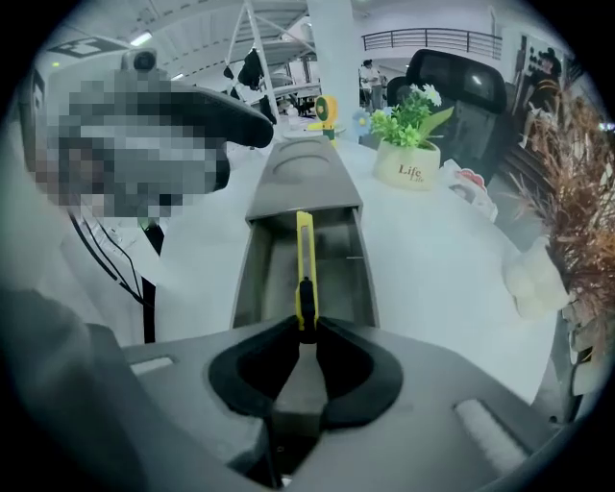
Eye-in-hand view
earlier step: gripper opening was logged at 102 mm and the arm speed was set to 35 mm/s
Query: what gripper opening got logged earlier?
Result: 102 mm
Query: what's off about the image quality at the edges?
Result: dark corners and fisheye distortion
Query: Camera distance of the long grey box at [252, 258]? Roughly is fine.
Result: approx. 136 millimeters
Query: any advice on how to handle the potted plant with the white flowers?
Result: hold it by the pot and keep it upright so the leaves and flowers don't get crushed.
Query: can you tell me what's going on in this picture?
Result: a gripper holds a yellow and black tool over an open grey container on a white table, with plants around and an office-like space behind.
